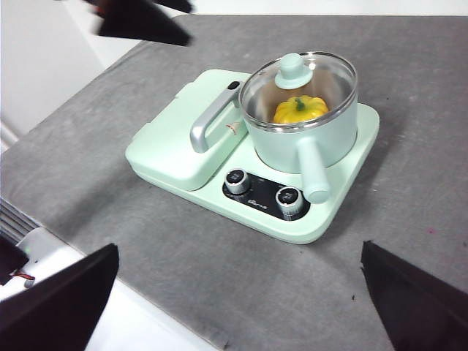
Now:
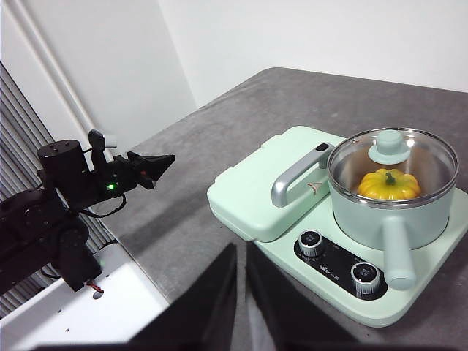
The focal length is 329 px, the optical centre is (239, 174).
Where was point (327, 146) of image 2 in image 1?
[238, 83]
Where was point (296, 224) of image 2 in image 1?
[222, 166]
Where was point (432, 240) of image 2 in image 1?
[345, 155]
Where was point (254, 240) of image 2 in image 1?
[183, 192]
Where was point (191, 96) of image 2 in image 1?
[98, 60]
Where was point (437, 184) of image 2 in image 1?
[341, 100]
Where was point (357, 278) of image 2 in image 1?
[282, 203]
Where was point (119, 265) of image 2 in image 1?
[48, 249]
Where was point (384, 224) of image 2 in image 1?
[298, 147]
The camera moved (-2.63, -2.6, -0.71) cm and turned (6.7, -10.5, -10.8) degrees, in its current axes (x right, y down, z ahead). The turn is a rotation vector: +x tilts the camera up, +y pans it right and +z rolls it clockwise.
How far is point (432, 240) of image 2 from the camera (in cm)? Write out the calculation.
Match in image 1: (345, 155)
Lens distortion: small
Corrected for the turn = (345, 155) rotated by (-6.7, 10.5, 10.8) degrees = (415, 221)
Disparity in y = 221 - 240 = -19 px
Pixels from centre = 221 - 174 = 47 px
Depth = (focal length * move down - pixels from centre * move ahead) / disparity = (329 * (-2.6) - 47 * (-0.71)) / (-19) = (-855.4 - (-33.37)) / (-19) = -822.03 / (-19) = 43.3 cm
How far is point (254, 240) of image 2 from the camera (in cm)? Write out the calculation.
Match in image 1: (183, 192)
Lens distortion: small
Corrected for the turn = (183, 192) rotated by (-6.7, 10.5, 10.8) degrees = (237, 225)
Disparity in x = 237 - 254 = -17 px
Pixels from centre = 237 - 239 = -2 px
Depth = (focal length * move right - pixels from centre * move ahead) / disparity = (329 * (-2.63) - (-2) * (-0.71)) / (-17) = (-865.27 - 1.42) / (-17) = -866.69 / (-17) = 51.0 cm
